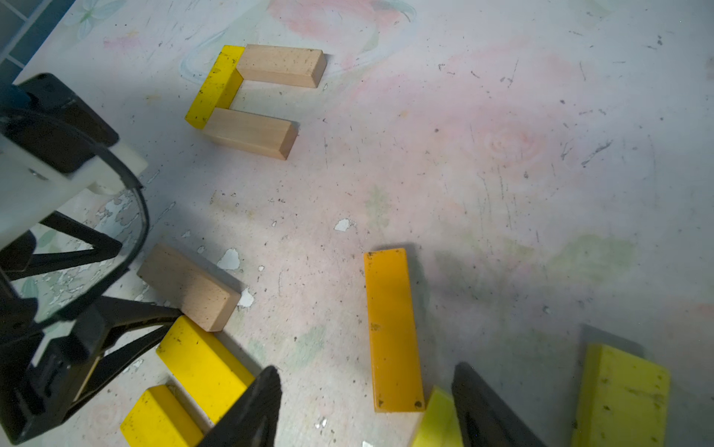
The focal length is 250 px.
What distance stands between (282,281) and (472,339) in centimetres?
14.1

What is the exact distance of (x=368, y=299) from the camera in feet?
0.543

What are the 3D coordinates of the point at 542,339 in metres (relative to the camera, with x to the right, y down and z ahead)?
(0.111, 0.062, 0.152)

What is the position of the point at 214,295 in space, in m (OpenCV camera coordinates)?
(-0.110, 0.046, 0.190)

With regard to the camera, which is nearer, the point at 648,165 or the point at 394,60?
the point at 648,165

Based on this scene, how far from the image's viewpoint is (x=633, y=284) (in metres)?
0.151

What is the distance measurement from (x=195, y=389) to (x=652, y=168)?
341 millimetres

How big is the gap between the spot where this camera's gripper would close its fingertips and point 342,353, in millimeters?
84

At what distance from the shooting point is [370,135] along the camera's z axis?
0.724 feet

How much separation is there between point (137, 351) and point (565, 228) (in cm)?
30.0

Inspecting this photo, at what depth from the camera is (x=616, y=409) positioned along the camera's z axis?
0.126 meters

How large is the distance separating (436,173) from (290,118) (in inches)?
5.91

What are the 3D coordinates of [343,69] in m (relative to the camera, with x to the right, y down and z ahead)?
(-0.016, -0.150, 0.250)

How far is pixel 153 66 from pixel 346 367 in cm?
40.6

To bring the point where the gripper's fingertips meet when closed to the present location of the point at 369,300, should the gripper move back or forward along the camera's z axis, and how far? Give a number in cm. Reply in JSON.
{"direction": "forward", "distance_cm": 7.0}

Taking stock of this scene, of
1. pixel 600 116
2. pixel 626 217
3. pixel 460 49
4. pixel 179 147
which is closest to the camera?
pixel 626 217

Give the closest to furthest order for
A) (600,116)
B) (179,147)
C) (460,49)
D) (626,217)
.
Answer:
(626,217) → (600,116) → (460,49) → (179,147)

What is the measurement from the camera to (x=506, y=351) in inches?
6.08

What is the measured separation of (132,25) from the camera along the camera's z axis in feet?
1.173

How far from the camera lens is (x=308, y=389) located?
171 mm

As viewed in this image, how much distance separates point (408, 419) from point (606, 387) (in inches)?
4.20

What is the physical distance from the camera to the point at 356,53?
0.830ft

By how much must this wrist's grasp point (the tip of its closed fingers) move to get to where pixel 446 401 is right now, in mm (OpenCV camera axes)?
(48, 39, 47)

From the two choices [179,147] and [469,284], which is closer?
[469,284]

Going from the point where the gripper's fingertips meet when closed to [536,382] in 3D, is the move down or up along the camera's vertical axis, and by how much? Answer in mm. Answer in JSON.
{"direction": "down", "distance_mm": 32}

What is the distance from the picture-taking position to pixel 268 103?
10.15 inches
